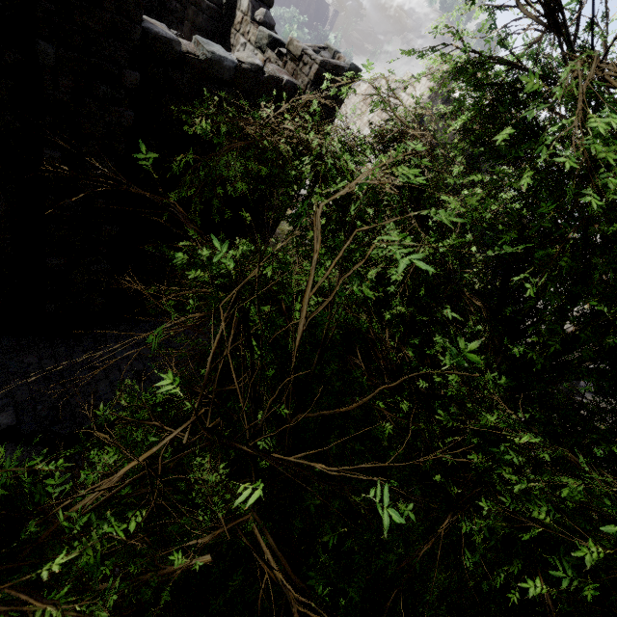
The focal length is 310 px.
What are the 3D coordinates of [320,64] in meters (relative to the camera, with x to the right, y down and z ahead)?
(0.28, -5.63, 7.10)

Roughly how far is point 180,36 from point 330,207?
12203mm

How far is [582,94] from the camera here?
60.9 inches

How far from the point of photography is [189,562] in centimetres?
120

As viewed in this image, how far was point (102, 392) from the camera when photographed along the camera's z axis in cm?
859

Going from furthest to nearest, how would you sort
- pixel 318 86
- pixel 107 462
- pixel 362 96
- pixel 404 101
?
pixel 362 96
pixel 404 101
pixel 318 86
pixel 107 462

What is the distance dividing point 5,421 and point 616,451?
10.7m

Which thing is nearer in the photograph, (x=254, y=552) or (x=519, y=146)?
(x=254, y=552)

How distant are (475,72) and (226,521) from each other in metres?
4.27

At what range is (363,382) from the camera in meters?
2.62

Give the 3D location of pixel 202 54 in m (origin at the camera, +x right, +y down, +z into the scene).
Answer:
(-2.08, -5.00, 6.07)

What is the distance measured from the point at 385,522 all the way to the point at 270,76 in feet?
28.1

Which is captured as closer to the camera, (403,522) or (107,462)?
(403,522)

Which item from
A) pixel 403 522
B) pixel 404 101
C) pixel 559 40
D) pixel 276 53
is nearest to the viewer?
pixel 403 522

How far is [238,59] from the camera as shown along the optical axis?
6.71 meters

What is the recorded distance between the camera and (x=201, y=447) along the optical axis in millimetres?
1538

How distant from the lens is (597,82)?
1880 mm

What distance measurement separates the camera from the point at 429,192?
4984mm

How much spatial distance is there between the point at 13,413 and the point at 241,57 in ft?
31.9

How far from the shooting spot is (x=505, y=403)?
3713 millimetres

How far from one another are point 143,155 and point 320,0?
111 meters

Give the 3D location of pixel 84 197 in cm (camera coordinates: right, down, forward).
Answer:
(-474, -235, 652)

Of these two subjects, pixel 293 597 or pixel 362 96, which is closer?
pixel 293 597
